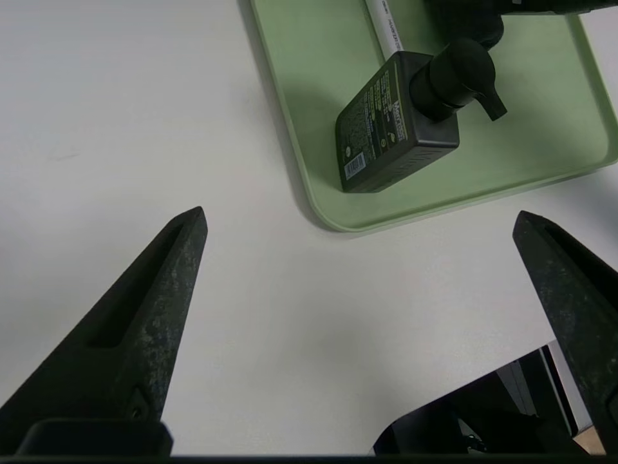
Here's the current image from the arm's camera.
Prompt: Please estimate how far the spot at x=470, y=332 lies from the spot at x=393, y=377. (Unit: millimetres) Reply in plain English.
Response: That's roughly 82 mm.

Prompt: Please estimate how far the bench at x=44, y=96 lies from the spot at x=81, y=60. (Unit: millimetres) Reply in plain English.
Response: That's roughly 35 mm.

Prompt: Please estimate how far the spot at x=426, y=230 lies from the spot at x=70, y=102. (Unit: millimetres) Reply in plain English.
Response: That's roughly 277 mm.

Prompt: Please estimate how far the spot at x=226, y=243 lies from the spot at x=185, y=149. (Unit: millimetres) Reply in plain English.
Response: That's roughly 72 mm.

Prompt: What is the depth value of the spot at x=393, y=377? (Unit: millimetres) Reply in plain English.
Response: It's 310 mm away.

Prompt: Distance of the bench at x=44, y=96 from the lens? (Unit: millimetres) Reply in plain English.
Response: 272 mm.

